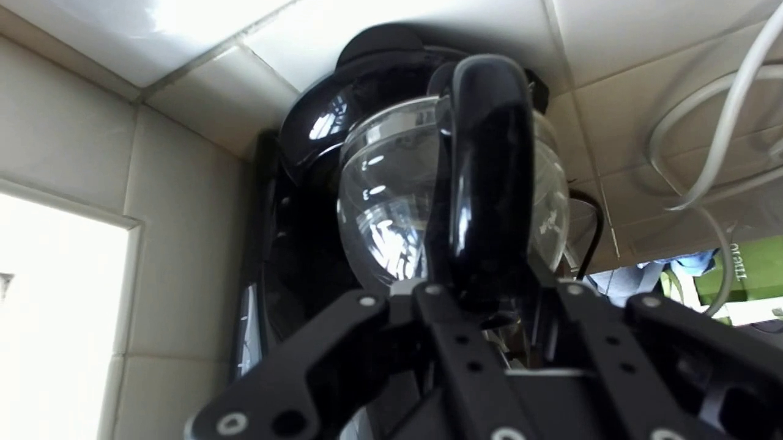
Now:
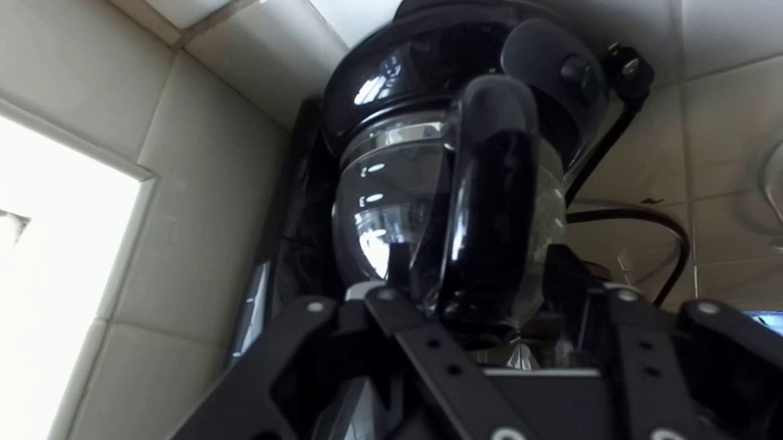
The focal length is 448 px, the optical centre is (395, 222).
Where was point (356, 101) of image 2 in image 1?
[311, 136]
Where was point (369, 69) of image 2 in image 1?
[320, 107]
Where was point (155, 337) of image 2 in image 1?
[164, 363]
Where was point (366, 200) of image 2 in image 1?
moved
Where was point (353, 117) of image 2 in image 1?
[310, 149]
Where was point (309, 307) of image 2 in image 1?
on the gripper
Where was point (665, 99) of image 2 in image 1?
[562, 102]
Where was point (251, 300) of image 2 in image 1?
[244, 318]
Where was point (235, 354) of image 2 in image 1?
[239, 365]
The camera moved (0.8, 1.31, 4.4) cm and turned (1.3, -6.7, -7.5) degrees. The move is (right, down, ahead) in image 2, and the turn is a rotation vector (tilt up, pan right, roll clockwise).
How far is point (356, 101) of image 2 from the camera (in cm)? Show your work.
Same point in image 1: (311, 136)
Lens distortion: small
Without the rotation = (311, 136) rotated by (-1.3, 6.7, 7.5) degrees = (375, 141)
Disparity in y = 141 - 101 = 40 px
Pixels from centre = 141 - 222 = -81 px
Depth = (focal length × move down - pixels from centre × move ahead) / disparity = (448 × 1.31 - (-81) × 4.4) / 40 = (586.88 - (-356.4)) / 40 = 943.28 / 40 = 23.6 cm
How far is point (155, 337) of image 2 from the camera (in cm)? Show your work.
Same point in image 1: (164, 363)
Lens distortion: small
Without the rotation = (164, 363) rotated by (-1.3, 6.7, 7.5) degrees = (210, 340)
Disparity in x = 210 - 155 = 55 px
Pixels from centre = 210 - 395 = -185 px
Depth = (focal length × move right - pixels from centre × move ahead) / disparity = (448 × 0.8 - (-185) × 4.4) / 55 = (358.4 - (-814)) / 55 = 1172.4 / 55 = 21.3 cm
